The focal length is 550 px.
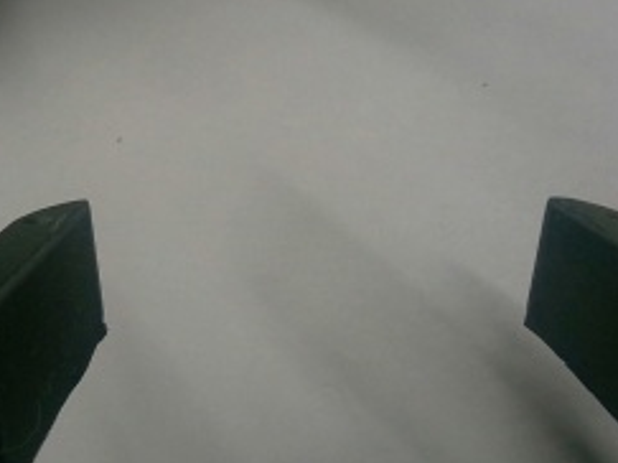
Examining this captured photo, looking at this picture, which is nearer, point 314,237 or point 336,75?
point 314,237

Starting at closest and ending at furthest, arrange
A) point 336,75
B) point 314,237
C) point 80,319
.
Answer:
1. point 80,319
2. point 314,237
3. point 336,75

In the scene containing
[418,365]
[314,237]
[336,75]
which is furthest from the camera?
[336,75]

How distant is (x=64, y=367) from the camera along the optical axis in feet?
0.27

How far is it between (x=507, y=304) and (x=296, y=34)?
106mm

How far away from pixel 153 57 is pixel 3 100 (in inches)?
2.59

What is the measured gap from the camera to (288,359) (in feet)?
0.43

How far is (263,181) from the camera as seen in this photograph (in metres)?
0.16

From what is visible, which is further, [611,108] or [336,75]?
[336,75]

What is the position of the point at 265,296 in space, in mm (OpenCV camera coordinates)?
(-11, 17, 140)

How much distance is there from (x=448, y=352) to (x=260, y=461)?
1.90 inches

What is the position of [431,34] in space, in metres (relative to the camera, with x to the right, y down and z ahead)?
(0.035, -0.057, 0.162)

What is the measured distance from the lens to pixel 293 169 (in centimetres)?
15.5

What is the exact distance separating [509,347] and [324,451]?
0.05 metres

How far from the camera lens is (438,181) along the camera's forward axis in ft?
0.46

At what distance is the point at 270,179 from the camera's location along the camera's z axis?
15.5cm

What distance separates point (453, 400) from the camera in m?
0.12

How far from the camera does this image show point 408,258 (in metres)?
0.13

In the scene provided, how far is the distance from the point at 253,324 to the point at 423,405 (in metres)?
0.04

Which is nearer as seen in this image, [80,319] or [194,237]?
[80,319]

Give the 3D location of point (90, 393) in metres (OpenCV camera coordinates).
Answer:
(-0.058, 0.043, 0.142)

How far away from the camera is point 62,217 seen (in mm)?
87
